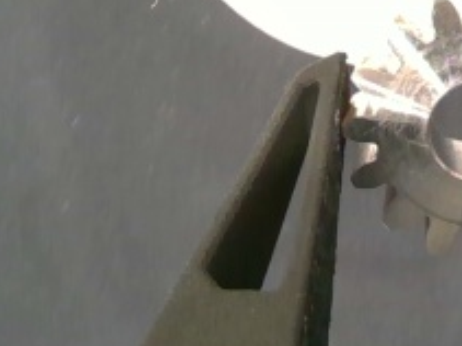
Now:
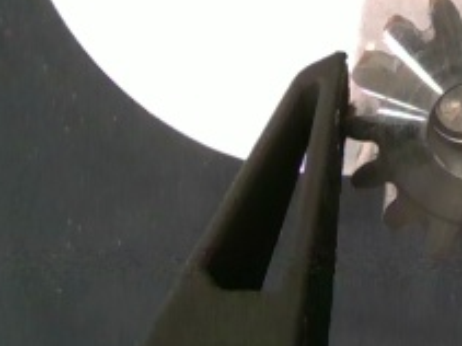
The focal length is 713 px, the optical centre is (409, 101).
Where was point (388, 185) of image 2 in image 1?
on the gripper
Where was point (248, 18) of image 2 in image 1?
out of view
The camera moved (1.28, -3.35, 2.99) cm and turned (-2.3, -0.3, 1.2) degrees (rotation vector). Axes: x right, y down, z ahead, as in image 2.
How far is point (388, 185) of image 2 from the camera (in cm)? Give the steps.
Match in image 1: it moves with the camera, so can't triangulate
Depth by eye ≈ 11.4 cm
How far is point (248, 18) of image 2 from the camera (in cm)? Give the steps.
Match in image 1: out of view, so can't triangulate
Depth by eye ≈ 15.4 cm
